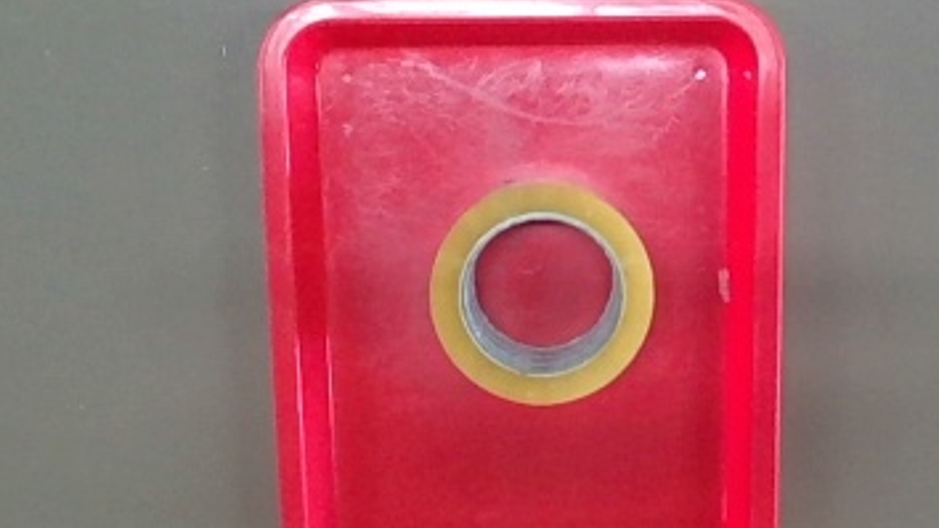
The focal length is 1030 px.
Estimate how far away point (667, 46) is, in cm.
54.0
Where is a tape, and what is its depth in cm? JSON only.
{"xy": [523, 372], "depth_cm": 51.0}
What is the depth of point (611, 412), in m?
0.565
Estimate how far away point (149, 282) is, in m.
0.554
